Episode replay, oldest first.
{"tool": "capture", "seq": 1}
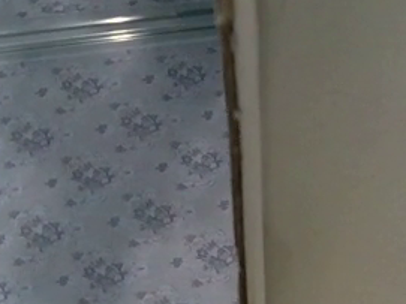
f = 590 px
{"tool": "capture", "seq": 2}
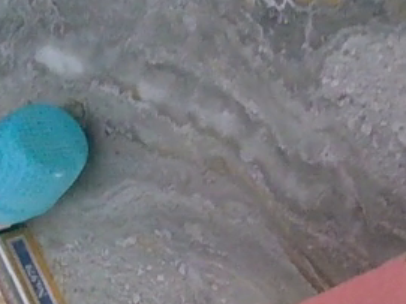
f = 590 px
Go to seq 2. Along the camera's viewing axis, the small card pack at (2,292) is 32.5 cm out.
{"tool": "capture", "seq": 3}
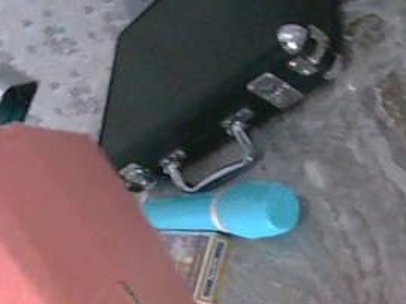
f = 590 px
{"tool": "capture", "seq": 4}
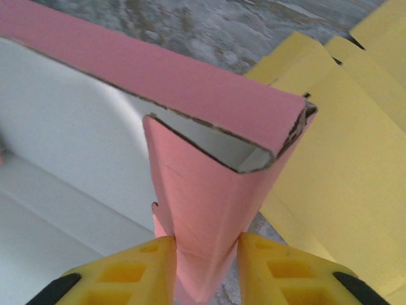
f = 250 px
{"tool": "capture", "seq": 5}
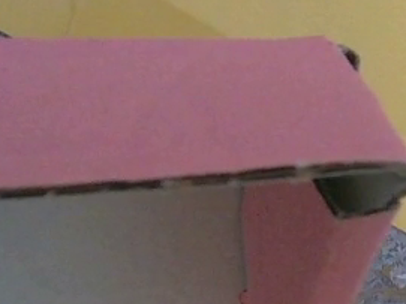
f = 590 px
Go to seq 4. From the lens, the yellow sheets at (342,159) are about 24.2 cm away.
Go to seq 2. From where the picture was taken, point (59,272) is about 32.0 cm away.
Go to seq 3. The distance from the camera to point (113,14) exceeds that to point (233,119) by 35.0 cm.
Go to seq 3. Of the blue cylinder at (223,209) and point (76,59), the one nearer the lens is the blue cylinder at (223,209).
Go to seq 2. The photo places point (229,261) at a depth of 24.4 cm.
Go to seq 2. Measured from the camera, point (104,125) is 27.5 cm away.
